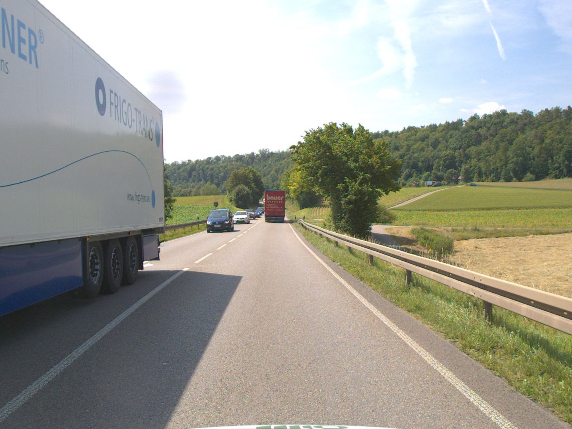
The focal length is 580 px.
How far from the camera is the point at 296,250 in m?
23.7

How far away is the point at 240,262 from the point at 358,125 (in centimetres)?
3179

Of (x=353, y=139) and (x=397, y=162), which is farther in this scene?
(x=353, y=139)

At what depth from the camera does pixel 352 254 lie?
1884 centimetres

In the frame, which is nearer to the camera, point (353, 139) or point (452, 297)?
point (452, 297)

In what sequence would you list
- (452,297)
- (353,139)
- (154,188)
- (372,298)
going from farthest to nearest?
(353,139) > (154,188) > (372,298) > (452,297)

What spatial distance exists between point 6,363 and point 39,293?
1.53 meters

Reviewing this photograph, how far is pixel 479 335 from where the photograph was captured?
698cm

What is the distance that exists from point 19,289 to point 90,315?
186 centimetres

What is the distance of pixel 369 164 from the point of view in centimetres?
4626

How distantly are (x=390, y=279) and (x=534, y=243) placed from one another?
5756 centimetres

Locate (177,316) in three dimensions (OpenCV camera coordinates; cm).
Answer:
(-157, 141, 833)

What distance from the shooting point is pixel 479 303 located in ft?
25.5

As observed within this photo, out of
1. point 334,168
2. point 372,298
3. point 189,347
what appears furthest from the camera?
point 334,168

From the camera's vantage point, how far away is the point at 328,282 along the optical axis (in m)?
12.8

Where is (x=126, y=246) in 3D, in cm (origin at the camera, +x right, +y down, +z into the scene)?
(-325, 62, 1169)

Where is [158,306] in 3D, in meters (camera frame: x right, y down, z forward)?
(-2.04, 1.41, 9.18)

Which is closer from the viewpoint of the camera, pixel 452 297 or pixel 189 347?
pixel 189 347

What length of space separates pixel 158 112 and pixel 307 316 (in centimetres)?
815

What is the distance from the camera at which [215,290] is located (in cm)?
1106

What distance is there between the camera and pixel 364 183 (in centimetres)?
4418

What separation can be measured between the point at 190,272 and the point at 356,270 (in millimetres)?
4281

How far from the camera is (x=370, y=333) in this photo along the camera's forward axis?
7.32 meters
